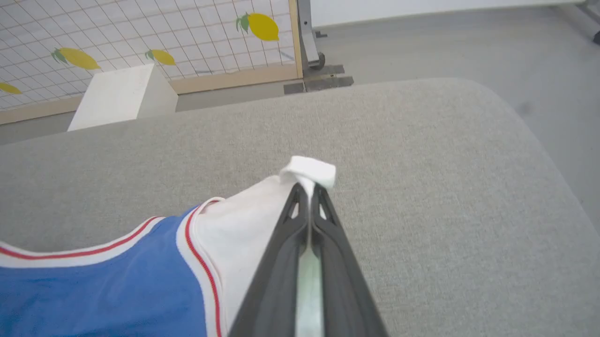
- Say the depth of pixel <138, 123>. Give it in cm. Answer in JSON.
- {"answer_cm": 33.1}
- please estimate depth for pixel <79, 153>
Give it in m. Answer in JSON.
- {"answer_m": 0.307}
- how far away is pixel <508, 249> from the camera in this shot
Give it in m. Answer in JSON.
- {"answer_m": 0.215}
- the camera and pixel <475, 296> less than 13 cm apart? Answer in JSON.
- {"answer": false}
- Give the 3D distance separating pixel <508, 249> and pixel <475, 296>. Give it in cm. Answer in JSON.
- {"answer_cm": 6.1}
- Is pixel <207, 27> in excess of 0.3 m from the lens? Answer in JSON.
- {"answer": true}
